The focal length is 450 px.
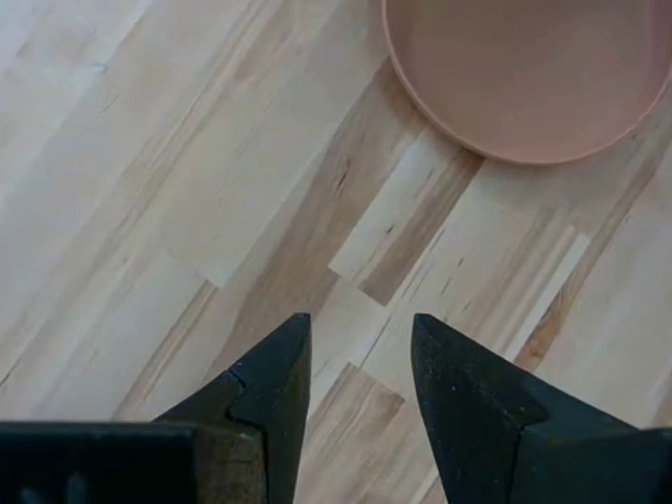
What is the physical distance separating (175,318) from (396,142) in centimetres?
17.3

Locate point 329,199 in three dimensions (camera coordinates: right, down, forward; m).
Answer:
(-0.004, -0.032, 0.280)

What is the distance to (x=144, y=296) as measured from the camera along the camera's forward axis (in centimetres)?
26.8

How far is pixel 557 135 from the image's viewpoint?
0.30m

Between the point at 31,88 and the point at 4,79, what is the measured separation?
0.052ft

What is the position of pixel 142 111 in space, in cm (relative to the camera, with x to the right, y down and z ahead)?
(-11.6, -8.4, 26.9)

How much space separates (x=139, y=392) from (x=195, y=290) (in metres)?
0.07

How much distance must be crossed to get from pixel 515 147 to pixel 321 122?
0.13 m

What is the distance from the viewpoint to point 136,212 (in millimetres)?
268

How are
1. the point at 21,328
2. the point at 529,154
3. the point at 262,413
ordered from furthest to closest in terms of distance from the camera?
1. the point at 529,154
2. the point at 21,328
3. the point at 262,413

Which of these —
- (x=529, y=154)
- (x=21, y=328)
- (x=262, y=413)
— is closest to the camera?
(x=262, y=413)

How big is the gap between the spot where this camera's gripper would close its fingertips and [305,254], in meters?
0.17

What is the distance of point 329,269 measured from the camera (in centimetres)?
28.0

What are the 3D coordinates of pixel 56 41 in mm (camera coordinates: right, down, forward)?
(-166, -125, 264)

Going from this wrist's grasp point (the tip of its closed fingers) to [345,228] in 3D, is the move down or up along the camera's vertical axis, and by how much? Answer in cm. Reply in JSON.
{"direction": "up", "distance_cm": 3.4}

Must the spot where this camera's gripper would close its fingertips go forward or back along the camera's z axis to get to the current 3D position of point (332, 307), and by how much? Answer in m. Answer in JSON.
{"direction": "forward", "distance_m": 0.170}

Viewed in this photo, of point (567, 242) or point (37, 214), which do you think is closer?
point (37, 214)

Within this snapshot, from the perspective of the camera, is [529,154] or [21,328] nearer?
[21,328]

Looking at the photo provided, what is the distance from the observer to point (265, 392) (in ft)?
0.22

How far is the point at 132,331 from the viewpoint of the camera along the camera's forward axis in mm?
266

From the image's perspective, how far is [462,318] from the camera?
288 millimetres

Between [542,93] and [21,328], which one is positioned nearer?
[21,328]

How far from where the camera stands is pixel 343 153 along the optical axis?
28.2 centimetres

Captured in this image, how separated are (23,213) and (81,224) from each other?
3.4 centimetres

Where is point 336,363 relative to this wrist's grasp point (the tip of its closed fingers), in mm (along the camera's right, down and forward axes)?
(-7, 49, 170)

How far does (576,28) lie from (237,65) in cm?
22.2

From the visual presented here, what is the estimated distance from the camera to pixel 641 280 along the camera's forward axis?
0.30 meters
